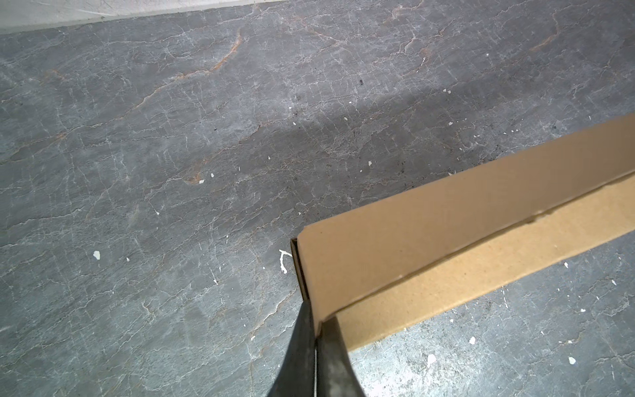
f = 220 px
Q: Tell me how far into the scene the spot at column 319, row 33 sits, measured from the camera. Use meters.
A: roughly 0.335 m
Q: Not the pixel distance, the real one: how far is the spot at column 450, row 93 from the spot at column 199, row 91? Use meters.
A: roughly 0.350 m
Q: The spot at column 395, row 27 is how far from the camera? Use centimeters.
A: roughly 34.7 cm
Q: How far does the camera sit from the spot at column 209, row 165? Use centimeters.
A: roughly 27.1 cm
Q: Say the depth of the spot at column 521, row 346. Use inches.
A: roughly 9.4 in
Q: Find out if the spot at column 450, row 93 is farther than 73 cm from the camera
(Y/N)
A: N
